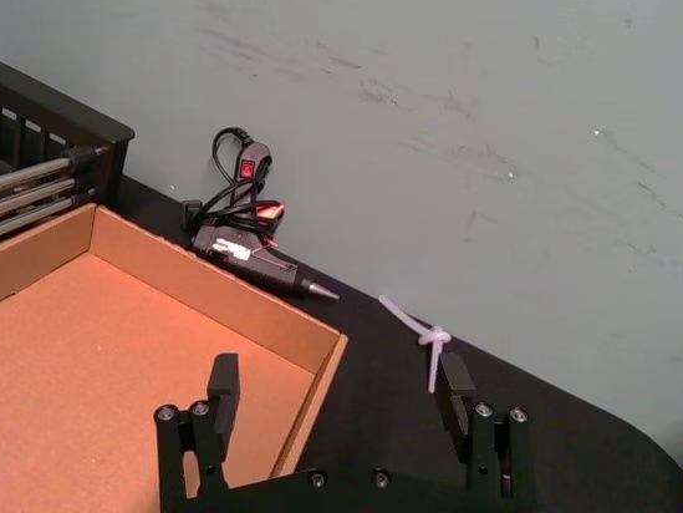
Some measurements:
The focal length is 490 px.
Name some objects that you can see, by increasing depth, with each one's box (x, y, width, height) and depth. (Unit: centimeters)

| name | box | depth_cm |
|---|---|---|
| white zip tie | [378, 295, 74, 98] | 38.4 |
| black glue gun | [180, 127, 158, 173] | 38.6 |

